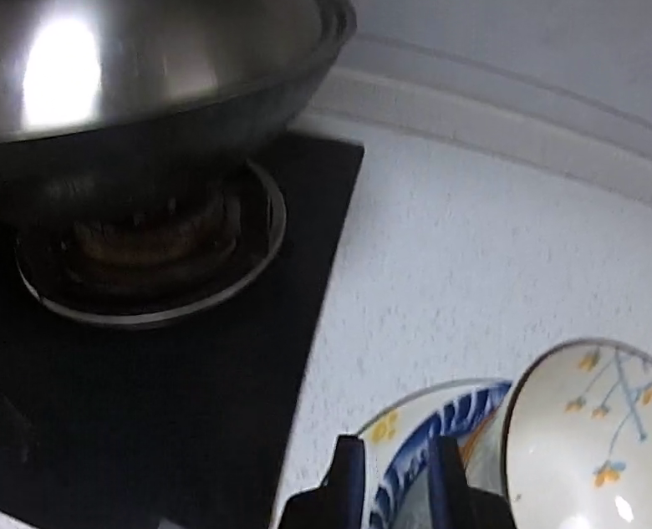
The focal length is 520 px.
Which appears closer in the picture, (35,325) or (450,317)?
(35,325)

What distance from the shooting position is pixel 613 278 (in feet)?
1.285

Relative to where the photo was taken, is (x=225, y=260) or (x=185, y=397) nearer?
(x=185, y=397)

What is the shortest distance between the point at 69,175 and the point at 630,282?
42.3 cm

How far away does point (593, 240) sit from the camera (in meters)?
0.430

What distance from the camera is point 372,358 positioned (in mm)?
302

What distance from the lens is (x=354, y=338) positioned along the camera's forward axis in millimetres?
312

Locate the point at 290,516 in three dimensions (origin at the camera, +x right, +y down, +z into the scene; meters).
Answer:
(-0.008, 0.047, 0.088)

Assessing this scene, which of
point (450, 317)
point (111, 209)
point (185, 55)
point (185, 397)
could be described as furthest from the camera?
point (450, 317)

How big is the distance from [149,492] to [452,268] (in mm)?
258

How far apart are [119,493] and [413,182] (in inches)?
13.54

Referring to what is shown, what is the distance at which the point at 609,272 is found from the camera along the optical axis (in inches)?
15.64

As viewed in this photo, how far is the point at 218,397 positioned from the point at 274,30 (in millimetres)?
190

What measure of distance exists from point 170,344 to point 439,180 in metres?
0.287

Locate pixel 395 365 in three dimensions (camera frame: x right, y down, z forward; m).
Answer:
(0.041, 0.060, 0.299)

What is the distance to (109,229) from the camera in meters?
0.313

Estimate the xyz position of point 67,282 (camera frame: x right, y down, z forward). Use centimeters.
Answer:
(-16.8, 0.8, 30.2)

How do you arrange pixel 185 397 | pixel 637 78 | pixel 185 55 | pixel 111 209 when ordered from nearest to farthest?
1. pixel 185 55
2. pixel 111 209
3. pixel 185 397
4. pixel 637 78

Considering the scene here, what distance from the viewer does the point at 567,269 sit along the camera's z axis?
0.390m

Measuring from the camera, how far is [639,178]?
0.490m

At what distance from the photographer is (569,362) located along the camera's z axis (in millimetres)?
155

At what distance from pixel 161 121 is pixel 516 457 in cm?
18.7

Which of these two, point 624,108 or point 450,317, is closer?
point 450,317
